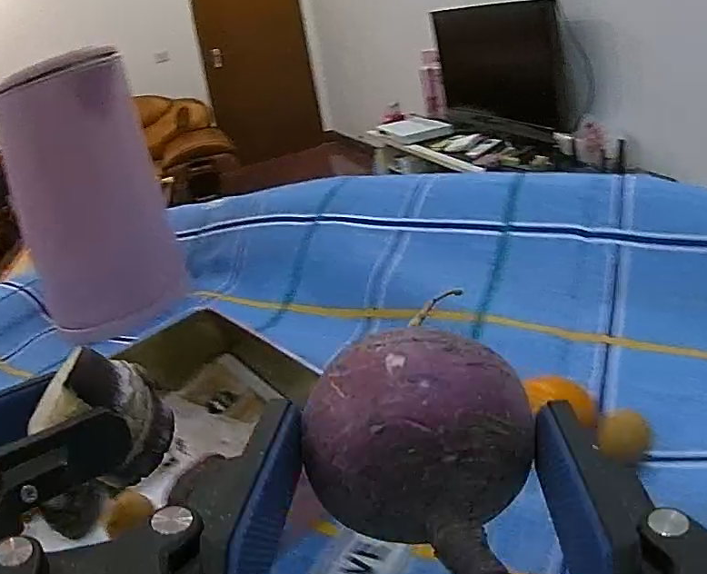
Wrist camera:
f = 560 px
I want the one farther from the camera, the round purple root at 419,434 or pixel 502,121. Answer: pixel 502,121
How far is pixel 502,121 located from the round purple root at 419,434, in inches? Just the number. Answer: 80.0
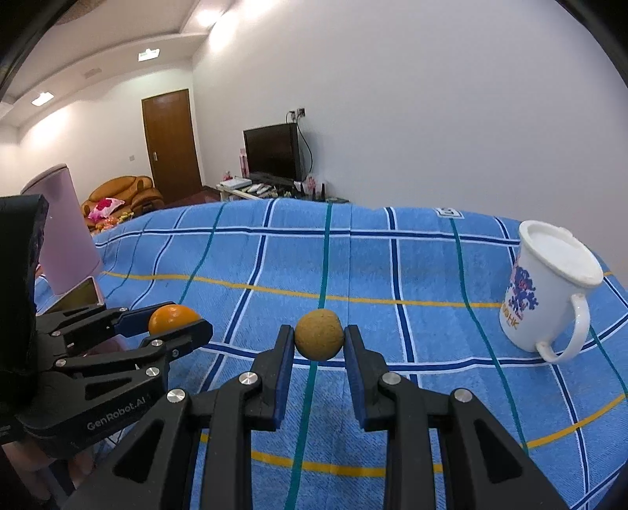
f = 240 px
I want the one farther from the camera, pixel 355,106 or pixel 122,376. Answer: pixel 355,106
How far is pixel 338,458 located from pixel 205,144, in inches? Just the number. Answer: 164.5
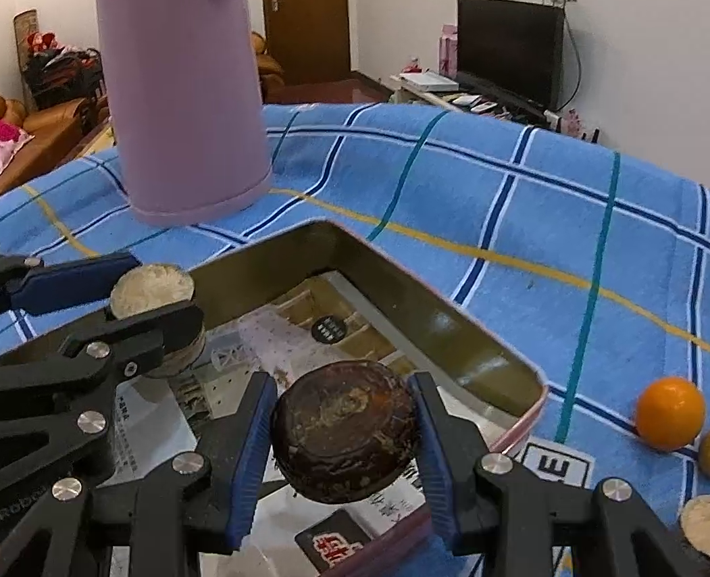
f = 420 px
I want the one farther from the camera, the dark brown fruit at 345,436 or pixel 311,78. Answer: pixel 311,78
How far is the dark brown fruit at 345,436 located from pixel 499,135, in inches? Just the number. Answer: 11.4
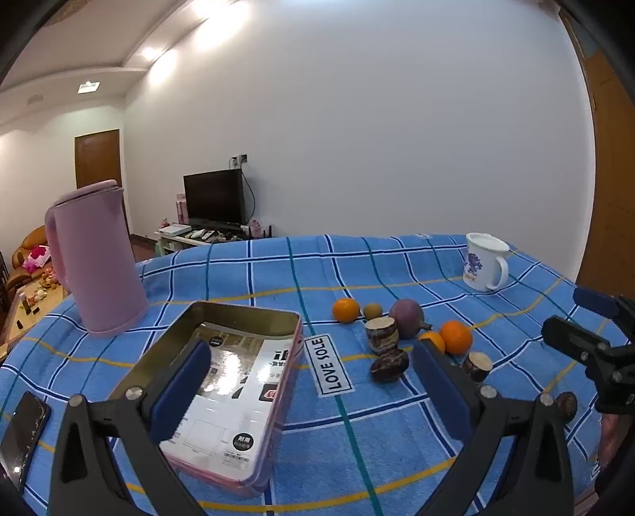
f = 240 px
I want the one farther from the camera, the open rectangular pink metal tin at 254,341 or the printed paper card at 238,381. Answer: open rectangular pink metal tin
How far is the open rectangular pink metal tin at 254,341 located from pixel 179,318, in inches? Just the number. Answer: 3.9
